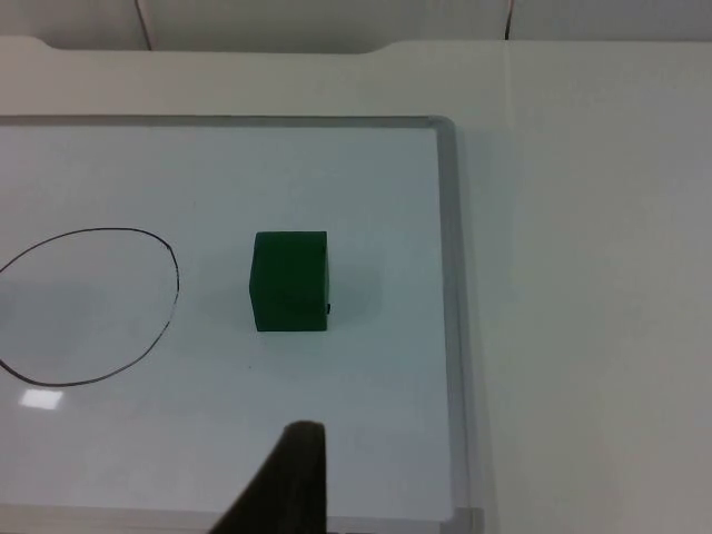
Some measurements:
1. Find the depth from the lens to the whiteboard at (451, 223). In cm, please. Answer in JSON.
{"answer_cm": 54.0}
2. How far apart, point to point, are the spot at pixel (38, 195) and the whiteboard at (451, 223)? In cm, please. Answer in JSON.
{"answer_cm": 34.8}
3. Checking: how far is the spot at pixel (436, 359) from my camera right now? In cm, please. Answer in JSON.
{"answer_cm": 45.4}
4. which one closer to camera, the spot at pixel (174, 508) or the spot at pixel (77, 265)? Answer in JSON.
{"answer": "spot at pixel (174, 508)"}
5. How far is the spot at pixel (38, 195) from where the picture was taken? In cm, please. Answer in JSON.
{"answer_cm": 57.9}
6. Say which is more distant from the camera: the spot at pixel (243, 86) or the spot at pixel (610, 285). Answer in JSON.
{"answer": "spot at pixel (243, 86)"}
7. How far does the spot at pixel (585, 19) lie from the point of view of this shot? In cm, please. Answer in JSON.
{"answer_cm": 71.3}
